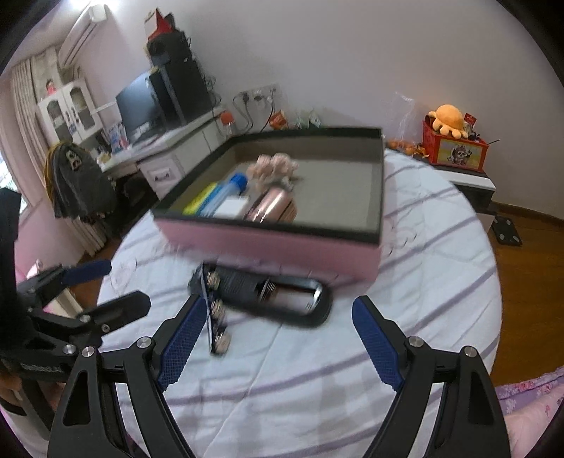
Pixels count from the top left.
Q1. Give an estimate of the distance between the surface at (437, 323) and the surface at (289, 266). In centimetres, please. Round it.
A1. 15 centimetres

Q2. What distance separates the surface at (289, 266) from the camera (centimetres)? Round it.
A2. 22 centimetres

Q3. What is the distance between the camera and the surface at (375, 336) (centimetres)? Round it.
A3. 8 centimetres

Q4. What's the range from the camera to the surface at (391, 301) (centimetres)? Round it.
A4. 16 centimetres

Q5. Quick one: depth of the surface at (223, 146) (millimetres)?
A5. 371 millimetres

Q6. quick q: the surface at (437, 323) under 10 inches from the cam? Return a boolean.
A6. true

